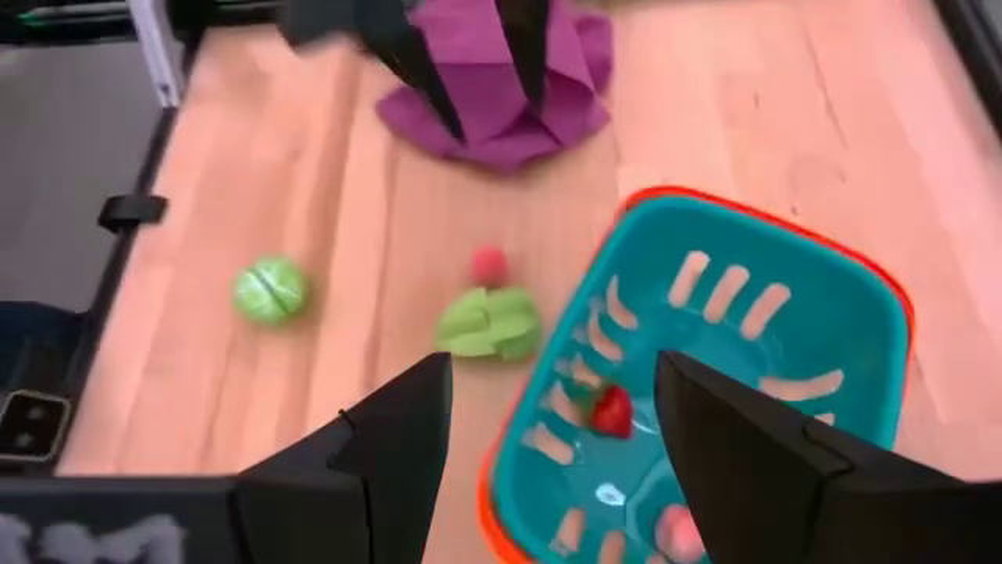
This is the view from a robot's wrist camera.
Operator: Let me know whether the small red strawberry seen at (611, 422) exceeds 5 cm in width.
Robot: nope
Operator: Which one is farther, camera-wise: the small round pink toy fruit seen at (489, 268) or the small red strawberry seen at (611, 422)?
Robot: small round pink toy fruit
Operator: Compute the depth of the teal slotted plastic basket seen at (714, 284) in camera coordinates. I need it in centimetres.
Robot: 34.5
